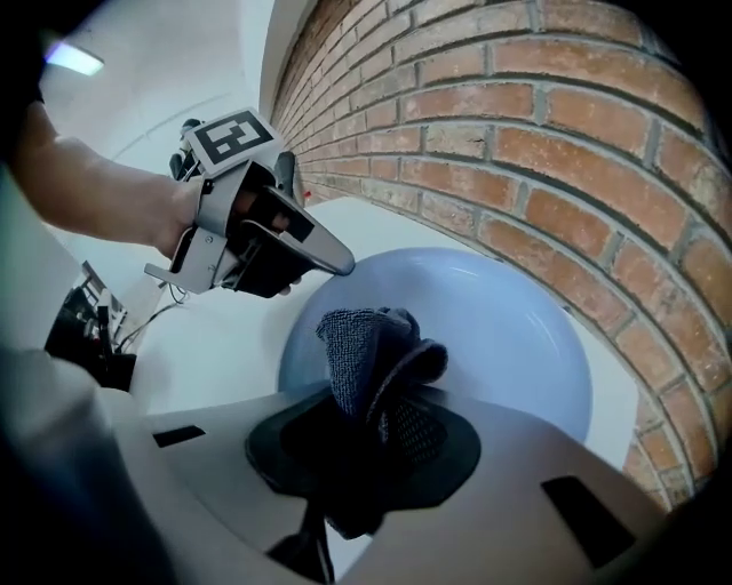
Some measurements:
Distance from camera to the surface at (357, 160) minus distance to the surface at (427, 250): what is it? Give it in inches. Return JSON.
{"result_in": 8.7}
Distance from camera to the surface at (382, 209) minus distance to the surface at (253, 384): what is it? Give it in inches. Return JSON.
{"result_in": 11.3}
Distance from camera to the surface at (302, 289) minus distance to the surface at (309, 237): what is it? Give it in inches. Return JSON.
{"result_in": 3.1}
